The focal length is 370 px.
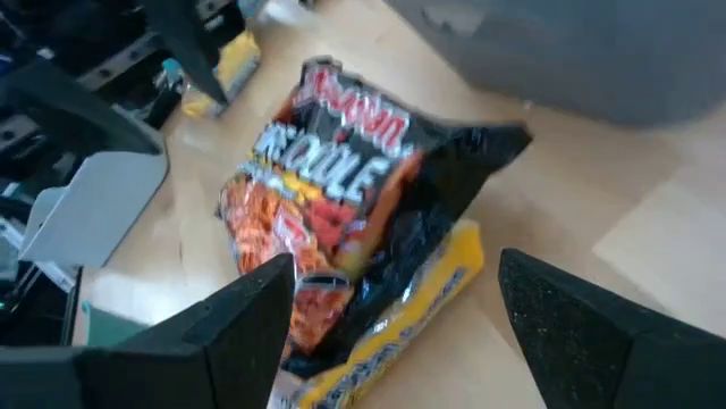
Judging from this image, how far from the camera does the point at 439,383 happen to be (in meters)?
0.156

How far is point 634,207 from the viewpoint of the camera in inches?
5.37

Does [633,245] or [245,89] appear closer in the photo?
[633,245]

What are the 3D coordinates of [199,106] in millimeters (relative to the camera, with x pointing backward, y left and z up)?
(-404, 179, 109)

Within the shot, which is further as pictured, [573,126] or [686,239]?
[573,126]

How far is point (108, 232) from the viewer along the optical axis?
1.508ft

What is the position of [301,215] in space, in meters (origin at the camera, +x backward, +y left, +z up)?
(-0.142, 0.023, -0.004)

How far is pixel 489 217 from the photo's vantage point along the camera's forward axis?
0.562 feet

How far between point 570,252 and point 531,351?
0.231 feet

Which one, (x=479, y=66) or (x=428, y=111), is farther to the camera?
(x=428, y=111)

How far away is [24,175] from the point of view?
0.730ft

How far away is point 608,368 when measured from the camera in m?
0.065

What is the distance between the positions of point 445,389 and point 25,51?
0.885ft

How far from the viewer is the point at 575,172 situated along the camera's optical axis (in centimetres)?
15.4

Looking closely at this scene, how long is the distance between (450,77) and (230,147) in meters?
0.243

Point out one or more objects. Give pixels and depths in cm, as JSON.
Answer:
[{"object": "yellow packet", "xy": [393, 324], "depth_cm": 14.7}]

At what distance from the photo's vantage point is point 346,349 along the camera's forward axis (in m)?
0.140

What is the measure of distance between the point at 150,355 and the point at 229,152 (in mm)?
354
